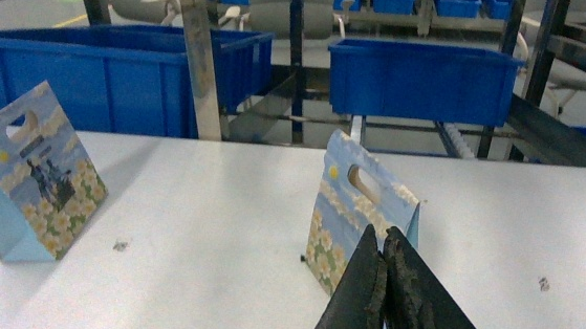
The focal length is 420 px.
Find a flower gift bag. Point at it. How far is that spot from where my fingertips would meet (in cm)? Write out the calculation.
Where the fingertips would meet: pixel (380, 235), depth ≈ 10.1 cm
Flower gift bag: pixel (46, 169), depth ≈ 44.8 cm
Ahead = object depth - fingertip depth = 44.8 - 10.1 = 34.7 cm
Right of the fingertips ≈ -32.8 cm
Down from the fingertips ≈ 0.8 cm
Total distance = √(ahead² + right² + down²) = √(34.7² + (-32.8)² + 0.8²) = 47.8 cm
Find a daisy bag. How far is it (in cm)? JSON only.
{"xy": [356, 211], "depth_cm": 37.3}
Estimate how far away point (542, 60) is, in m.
1.205
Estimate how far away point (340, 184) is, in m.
0.390
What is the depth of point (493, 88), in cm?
101.6
